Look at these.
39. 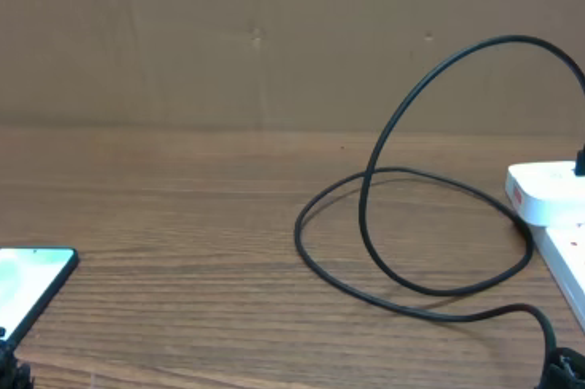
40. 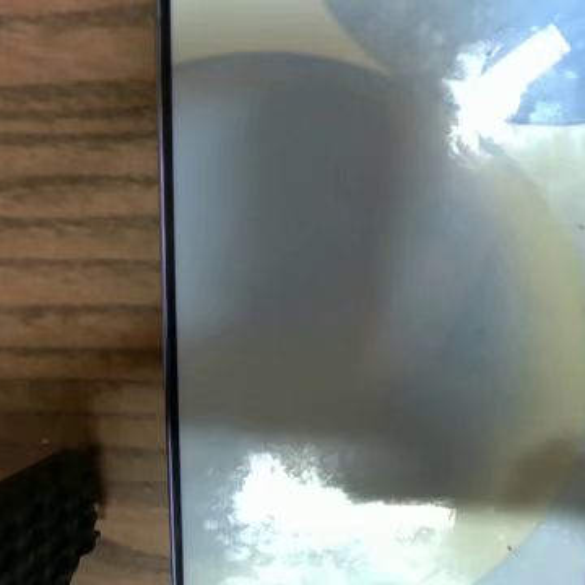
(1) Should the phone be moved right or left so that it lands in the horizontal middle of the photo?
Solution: left
